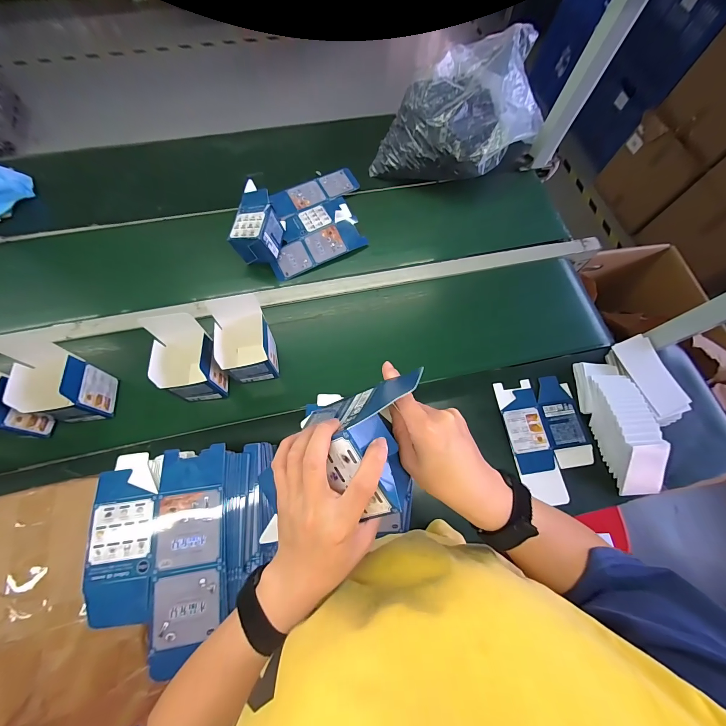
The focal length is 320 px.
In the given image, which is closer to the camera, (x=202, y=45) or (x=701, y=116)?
(x=701, y=116)

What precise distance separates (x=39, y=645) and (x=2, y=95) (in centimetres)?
232.4

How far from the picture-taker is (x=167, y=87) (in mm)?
1947

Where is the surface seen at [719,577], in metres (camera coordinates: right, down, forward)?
(1.215, 0.731, 1.074)

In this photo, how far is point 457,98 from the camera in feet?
2.344

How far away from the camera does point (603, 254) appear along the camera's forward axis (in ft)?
3.915

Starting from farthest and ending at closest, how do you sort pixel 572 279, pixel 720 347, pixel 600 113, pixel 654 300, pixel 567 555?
pixel 600 113, pixel 654 300, pixel 720 347, pixel 572 279, pixel 567 555

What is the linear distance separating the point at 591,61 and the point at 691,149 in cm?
104.6

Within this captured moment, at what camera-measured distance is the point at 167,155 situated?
2.523ft

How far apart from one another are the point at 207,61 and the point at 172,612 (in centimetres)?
276.6

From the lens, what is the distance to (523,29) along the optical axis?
28.24 inches

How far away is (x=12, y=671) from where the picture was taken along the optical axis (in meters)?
0.380

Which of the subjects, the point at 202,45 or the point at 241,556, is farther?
the point at 202,45

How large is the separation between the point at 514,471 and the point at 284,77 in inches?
101.76

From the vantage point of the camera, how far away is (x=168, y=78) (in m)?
1.934

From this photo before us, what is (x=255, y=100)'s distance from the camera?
2068mm

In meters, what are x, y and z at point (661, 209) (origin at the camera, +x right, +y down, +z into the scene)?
(1.338, -0.687, 1.413)

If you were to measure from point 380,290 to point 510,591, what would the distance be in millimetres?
607

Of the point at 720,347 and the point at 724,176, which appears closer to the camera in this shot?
the point at 720,347

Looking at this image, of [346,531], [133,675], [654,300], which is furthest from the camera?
[654,300]

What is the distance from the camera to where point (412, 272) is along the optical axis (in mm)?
740

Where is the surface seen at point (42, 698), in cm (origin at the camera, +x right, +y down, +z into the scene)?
(-38.5, 40.4, 37.9)

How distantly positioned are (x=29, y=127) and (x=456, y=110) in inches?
84.07
